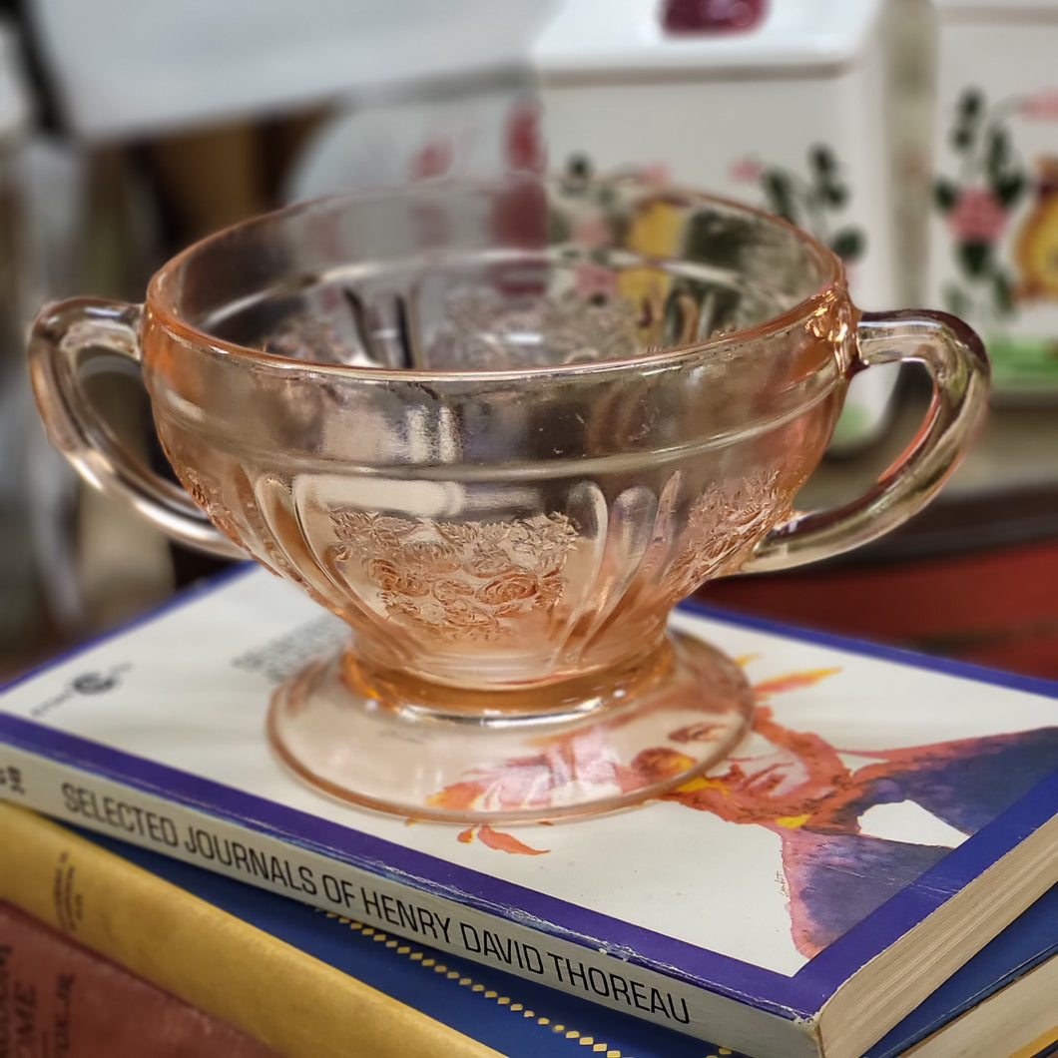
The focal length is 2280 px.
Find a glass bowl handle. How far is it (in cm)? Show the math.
Position in the image: (920, 454)
Endpoints: (786, 568), (967, 327)
Size in pixels = √((967 − 786)² + (568 − 327)²) = 301 px
True size ≈ 4.4 cm
Distance from the camera = focal length × true size ÷ size in pixels = 2280 × 4.4 ÷ 301 = 33.3 cm
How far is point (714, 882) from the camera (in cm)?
31.3
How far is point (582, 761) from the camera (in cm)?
33.6
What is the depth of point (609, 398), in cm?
30.0
